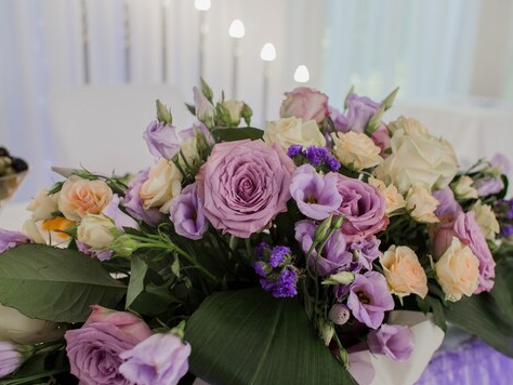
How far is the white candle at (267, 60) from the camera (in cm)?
167.8
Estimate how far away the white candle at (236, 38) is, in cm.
258.0
